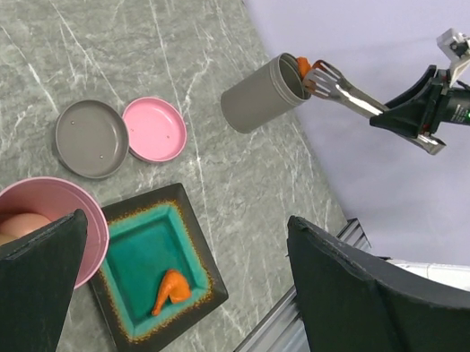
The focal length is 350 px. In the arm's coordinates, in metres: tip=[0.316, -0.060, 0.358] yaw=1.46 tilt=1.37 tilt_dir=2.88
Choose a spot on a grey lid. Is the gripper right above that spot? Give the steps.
Grey lid: at (91, 138)
Going straight down, the gripper lands at: (10, 295)
Error right in the picture ≈ 0.058 m
Error up in the picture ≈ 0.225 m
Picture right, in the arm's axes = (cos(yaw), sin(yaw)) = (cos(1.46), sin(1.46)) = (0.111, 0.994)
Picture up, in the arm's axes = (-sin(yaw), cos(yaw)) = (-0.994, 0.111)
Move = error right × picture right + error up × picture up = 0.058 × (0.111, 0.994) + 0.225 × (-0.994, 0.111) = (-0.217, 0.083) m
Target = tip + move = (0.316, -0.060) + (-0.217, 0.083) = (0.099, 0.023) m
Length of the move = √((-0.217)² + 0.083²) = 0.232 m
Lined up (within 0.02 m)? 0.232 ≥ 0.02, so no
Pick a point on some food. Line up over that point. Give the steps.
Food: at (174, 287)
Going straight down, the gripper lands at: (10, 295)
Error right in the picture ≈ 0.210 m
Error up in the picture ≈ 0.027 m
Picture right, in the arm's axes = (cos(yaw), sin(yaw)) = (cos(1.46), sin(1.46)) = (0.111, 0.994)
Picture up, in the arm's axes = (-sin(yaw), cos(yaw)) = (-0.994, 0.111)
Move = error right × picture right + error up × picture up = 0.210 × (0.111, 0.994) + 0.027 × (-0.994, 0.111) = (-0.004, 0.212) m
Target = tip + move = (0.316, -0.060) + (-0.004, 0.212) = (0.312, 0.152) m
Length of the move = √((-0.004)² + 0.212²) = 0.212 m
Lined up before moving (within 0.02 m)? 0.212 ≥ 0.02, so no
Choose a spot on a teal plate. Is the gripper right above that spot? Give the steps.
Teal plate: at (156, 234)
Going straight down, the gripper lands at: (10, 295)
Error right in the picture ≈ 0.182 m
Error up in the picture ≈ 0.107 m
Picture right, in the arm's axes = (cos(yaw), sin(yaw)) = (cos(1.46), sin(1.46)) = (0.111, 0.994)
Picture up, in the arm's axes = (-sin(yaw), cos(yaw)) = (-0.994, 0.111)
Move = error right × picture right + error up × picture up = 0.182 × (0.111, 0.994) + 0.107 × (-0.994, 0.111) = (-0.086, 0.193) m
Target = tip + move = (0.316, -0.060) + (-0.086, 0.193) = (0.230, 0.133) m
Length of the move = √((-0.086)² + 0.193²) = 0.211 m
Lined up (within 0.02 m)? 0.211 ≥ 0.02, so no
